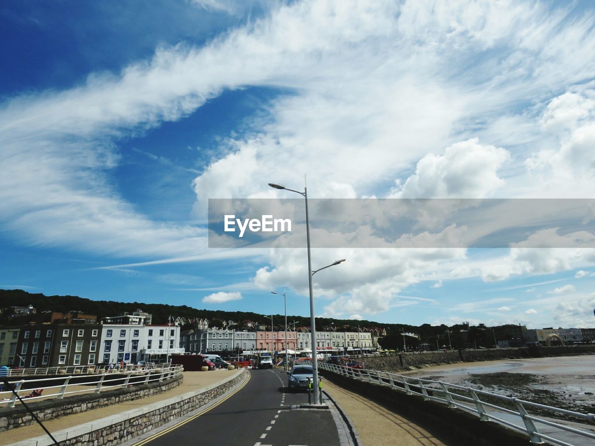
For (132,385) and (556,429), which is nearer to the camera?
(556,429)

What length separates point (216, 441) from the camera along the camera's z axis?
11.3 m

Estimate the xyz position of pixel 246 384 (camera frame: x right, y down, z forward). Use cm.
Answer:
(-447, 1409, 3275)

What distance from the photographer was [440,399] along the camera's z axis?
42.5 feet

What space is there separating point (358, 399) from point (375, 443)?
36.8 ft

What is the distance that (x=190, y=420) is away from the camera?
15250 mm

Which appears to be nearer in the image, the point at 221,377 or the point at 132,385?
the point at 132,385

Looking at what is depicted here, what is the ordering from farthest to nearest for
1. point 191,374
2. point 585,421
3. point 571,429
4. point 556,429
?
point 191,374 → point 585,421 → point 556,429 → point 571,429

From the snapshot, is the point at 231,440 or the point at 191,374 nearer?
the point at 231,440

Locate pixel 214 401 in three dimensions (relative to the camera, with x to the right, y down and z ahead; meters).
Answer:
(-4.67, 10.01, 21.08)

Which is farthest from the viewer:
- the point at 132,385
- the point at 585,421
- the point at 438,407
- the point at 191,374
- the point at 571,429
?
the point at 191,374

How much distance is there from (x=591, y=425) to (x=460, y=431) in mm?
18854

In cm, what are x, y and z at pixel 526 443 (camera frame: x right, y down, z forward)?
(448, 431, 736)

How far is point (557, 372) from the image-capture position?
7075 centimetres

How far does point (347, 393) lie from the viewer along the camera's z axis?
24391 millimetres

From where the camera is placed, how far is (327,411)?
17.1 meters

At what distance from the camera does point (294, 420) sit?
14.9 m

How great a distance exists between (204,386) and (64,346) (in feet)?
210

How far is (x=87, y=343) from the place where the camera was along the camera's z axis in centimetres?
7644

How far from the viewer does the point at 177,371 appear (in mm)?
29703

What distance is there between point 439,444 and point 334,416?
6.39 m

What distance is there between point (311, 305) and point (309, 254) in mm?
2758

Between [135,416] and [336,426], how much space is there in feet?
22.4
